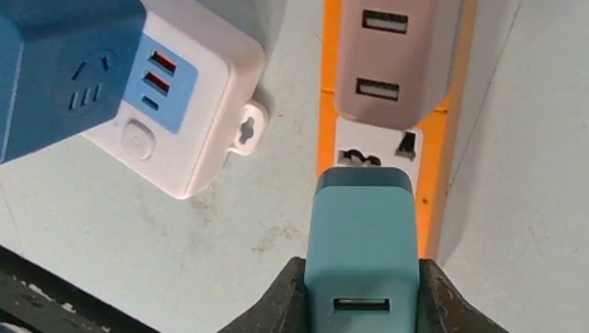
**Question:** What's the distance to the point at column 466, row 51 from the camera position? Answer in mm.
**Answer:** 201 millimeters

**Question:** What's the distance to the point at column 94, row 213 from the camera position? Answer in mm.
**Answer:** 337 millimeters

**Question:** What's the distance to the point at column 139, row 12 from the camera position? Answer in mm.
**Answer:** 228 millimeters

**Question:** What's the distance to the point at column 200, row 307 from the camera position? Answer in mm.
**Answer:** 329 millimeters

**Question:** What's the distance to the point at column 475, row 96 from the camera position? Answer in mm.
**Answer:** 212 millimeters

